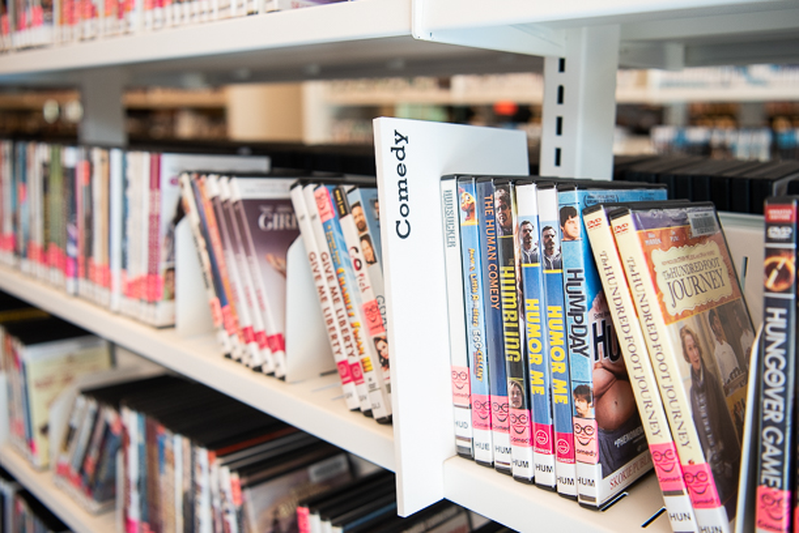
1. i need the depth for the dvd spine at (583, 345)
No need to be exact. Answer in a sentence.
The dvd spine at (583, 345) is at a depth of 58 cm.
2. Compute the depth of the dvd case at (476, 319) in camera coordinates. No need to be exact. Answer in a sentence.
The dvd case at (476, 319) appears at a camera distance of 63 cm.
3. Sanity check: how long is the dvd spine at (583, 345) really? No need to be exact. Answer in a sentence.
The longest side of the dvd spine at (583, 345) is approximately 19 cm.
